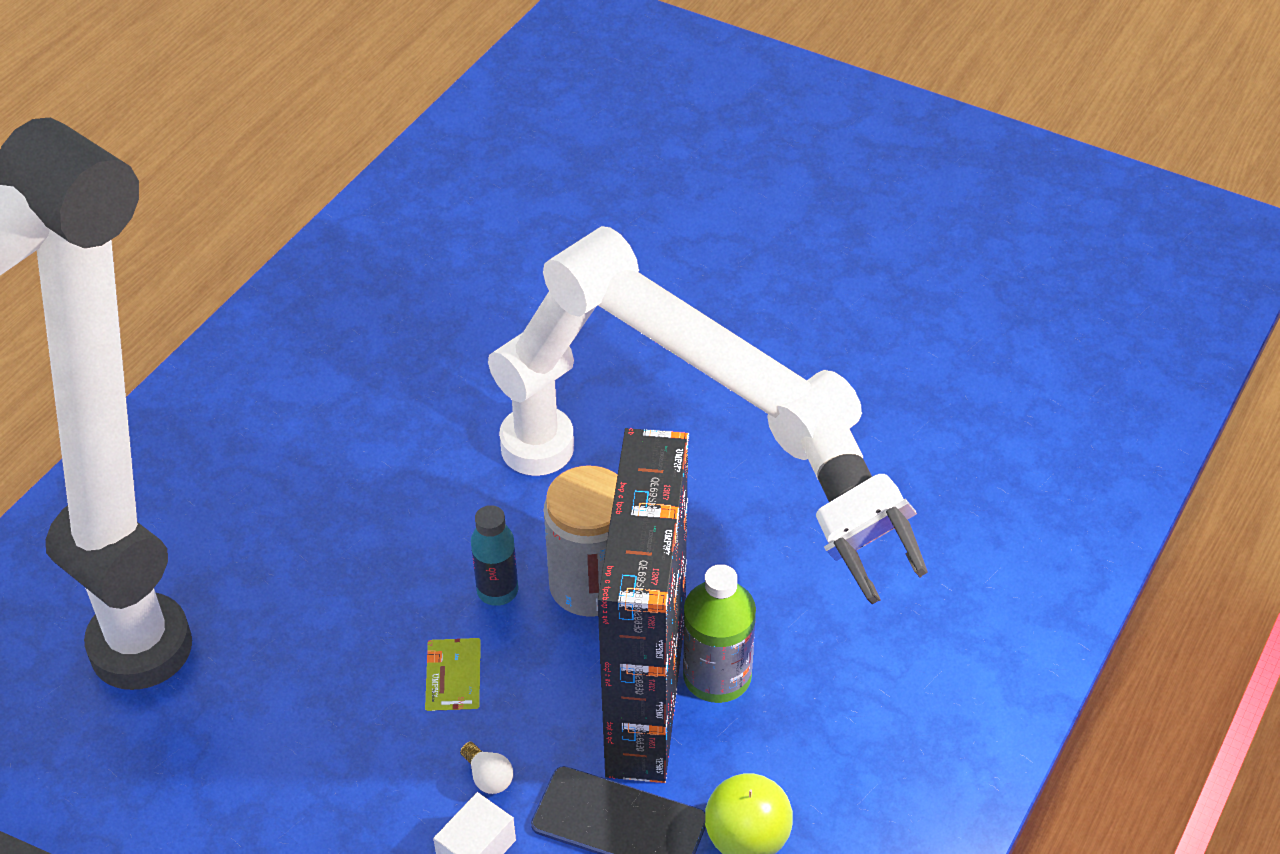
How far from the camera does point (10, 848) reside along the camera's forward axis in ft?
5.44

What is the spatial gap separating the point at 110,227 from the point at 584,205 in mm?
922

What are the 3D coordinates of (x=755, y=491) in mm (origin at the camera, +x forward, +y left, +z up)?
(2037, -126, -71)

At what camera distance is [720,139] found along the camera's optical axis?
2442 mm

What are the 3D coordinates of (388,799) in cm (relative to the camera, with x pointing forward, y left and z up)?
(178.2, 24.1, -35.7)

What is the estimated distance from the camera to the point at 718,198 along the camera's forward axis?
2.36m

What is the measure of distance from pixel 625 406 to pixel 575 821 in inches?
21.34

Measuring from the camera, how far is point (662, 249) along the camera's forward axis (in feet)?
7.55

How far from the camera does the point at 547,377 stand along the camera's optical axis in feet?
6.42

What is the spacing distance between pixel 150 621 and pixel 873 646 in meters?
0.72

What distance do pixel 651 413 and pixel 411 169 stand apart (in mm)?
530

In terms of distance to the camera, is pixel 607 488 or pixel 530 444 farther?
pixel 530 444

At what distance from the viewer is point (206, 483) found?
2051mm

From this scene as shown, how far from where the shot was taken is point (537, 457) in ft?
6.66

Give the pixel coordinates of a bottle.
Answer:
[494,557]

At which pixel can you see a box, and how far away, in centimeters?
(643, 604), 158.2 centimeters

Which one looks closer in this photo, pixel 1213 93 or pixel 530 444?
pixel 530 444

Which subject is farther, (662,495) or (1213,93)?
(1213,93)

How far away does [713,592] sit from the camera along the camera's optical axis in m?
1.75
